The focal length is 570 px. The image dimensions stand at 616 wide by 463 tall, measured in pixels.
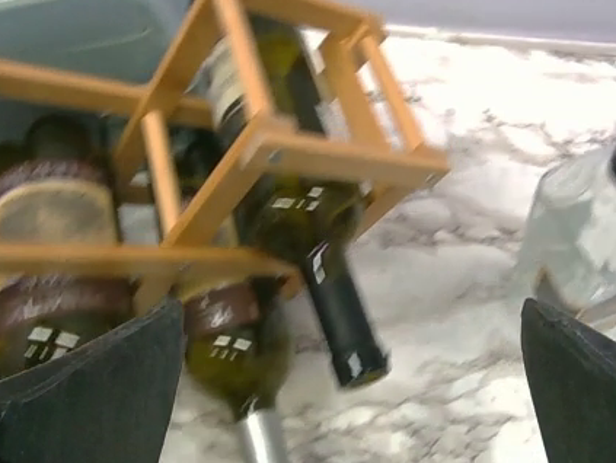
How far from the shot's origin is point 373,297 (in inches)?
18.49

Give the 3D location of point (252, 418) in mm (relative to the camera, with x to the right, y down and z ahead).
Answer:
(-34, 116, 358)

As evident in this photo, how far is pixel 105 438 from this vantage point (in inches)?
4.29

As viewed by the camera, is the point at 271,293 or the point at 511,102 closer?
the point at 271,293

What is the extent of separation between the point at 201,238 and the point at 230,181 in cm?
5.4

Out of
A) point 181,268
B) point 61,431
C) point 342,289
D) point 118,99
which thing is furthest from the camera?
point 118,99

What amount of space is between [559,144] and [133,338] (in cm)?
46.2

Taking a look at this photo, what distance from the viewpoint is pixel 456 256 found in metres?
0.468

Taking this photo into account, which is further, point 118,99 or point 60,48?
point 60,48

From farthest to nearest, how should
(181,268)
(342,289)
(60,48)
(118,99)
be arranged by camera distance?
(60,48) → (118,99) → (181,268) → (342,289)

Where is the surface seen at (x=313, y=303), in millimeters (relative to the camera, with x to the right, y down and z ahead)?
(4, 39, 313)

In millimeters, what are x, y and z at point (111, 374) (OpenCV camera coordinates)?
(-37, 27, 112)

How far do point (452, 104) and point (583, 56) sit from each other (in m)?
0.137

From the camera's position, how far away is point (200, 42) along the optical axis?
0.346m

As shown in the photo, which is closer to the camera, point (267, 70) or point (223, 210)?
point (223, 210)

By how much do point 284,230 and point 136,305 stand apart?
0.363 feet

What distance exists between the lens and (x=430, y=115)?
1.747 feet

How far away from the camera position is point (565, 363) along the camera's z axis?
11.0 cm

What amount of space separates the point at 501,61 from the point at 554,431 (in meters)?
0.491

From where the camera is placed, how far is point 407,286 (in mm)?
468

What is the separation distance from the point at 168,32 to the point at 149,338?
0.356 m

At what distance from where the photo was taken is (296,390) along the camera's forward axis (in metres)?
0.452

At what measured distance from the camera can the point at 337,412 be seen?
0.438 m
